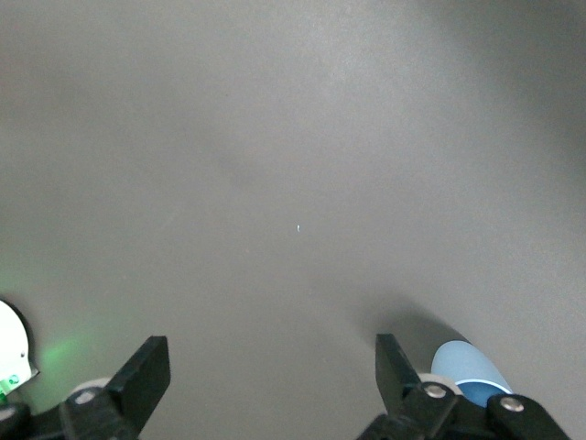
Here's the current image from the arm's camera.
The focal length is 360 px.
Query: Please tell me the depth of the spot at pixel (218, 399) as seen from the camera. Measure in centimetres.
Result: 51 cm
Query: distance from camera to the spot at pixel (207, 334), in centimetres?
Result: 50 cm
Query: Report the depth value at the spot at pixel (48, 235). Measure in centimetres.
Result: 55 cm
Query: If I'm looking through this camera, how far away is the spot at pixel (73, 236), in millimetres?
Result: 534 mm
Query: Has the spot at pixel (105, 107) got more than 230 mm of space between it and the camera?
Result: Yes
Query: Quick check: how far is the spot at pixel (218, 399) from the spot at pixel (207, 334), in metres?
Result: 0.10 m
